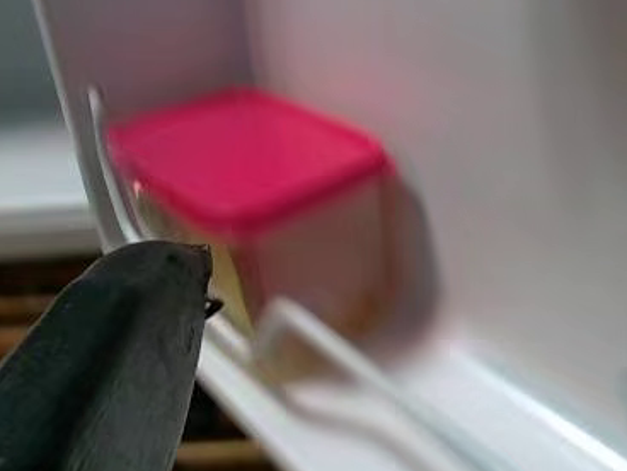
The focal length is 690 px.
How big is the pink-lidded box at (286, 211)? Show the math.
Actual span ≈ 8.4 cm
Edges: (140, 211), (385, 211)
Apparent span = 385 − 140 = 245 px
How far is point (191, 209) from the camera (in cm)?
19.8
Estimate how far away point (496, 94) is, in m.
0.18
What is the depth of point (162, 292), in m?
0.08
